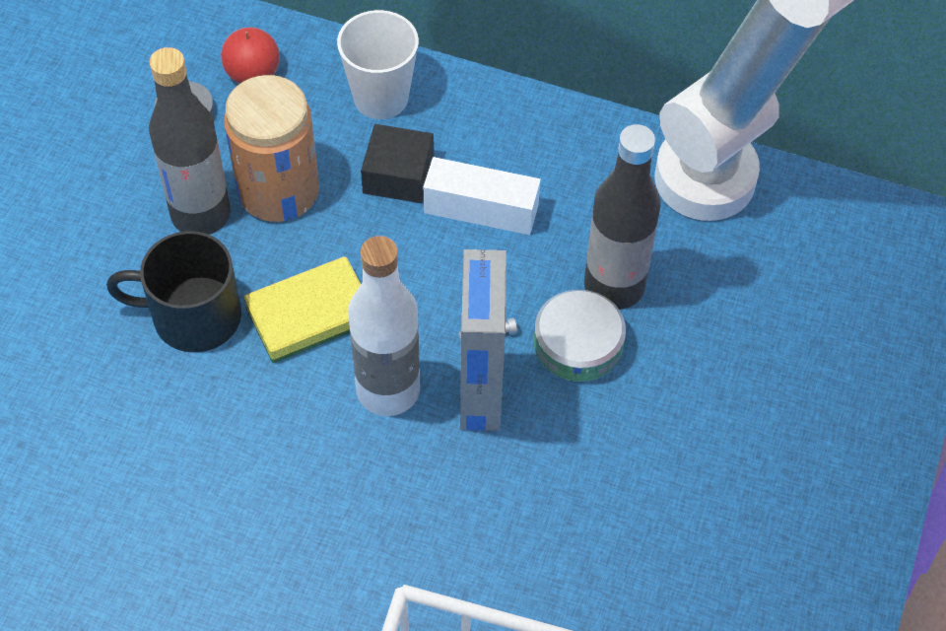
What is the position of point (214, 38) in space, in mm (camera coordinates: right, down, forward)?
(-275, -294, 1779)

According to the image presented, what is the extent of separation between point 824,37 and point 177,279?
2.872 ft

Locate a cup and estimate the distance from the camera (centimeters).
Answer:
(378, 51), 172.3 centimeters

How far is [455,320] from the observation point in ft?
5.25

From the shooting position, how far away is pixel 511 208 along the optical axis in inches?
63.87

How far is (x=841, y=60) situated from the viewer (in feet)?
6.71

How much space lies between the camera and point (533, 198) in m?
1.62

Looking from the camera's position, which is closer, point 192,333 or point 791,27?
point 791,27

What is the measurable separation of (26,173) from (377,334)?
480 mm

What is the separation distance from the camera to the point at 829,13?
1.31m

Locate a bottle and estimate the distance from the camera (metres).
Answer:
[186,149], 1.529 metres

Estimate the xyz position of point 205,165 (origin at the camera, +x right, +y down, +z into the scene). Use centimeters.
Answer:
(-25.0, -14.0, 156.0)

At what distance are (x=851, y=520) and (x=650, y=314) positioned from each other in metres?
0.27

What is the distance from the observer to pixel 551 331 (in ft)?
5.10

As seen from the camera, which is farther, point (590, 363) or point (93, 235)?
point (93, 235)

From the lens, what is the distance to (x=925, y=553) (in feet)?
4.67

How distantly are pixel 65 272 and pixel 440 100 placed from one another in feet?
1.39

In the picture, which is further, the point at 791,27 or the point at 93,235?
the point at 93,235

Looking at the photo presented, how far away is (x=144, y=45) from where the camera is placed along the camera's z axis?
1.77m
